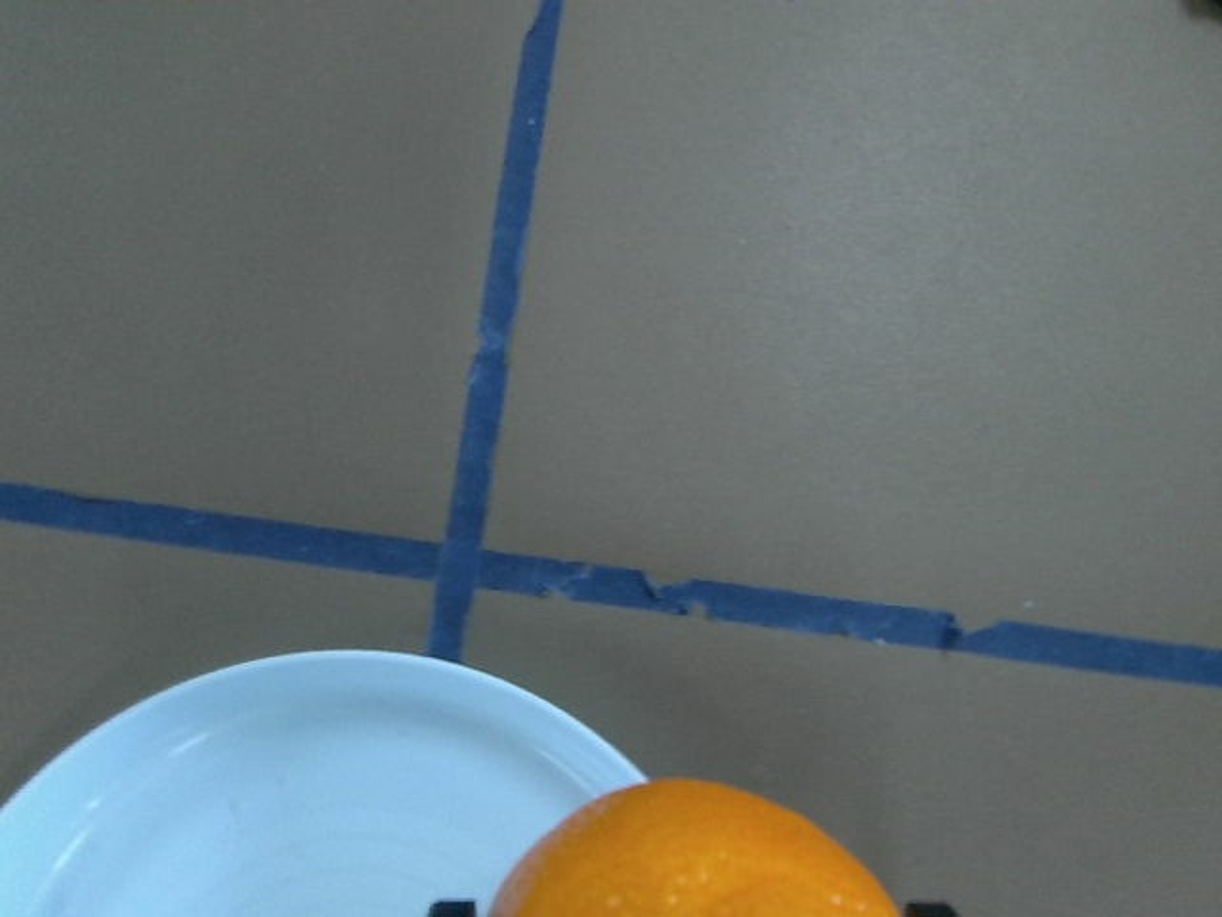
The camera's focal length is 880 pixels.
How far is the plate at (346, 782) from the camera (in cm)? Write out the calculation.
Real size ≈ 13.3 cm
Edge pixels: (27, 784), (627, 784)
Size in the image = 627 - 27 = 600 px
Distance from the camera = focal length · real size / size in the image = 880 · 13.3 / 600 = 19.5 cm
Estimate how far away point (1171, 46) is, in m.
0.272
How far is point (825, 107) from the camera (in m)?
0.262
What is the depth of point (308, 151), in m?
0.252
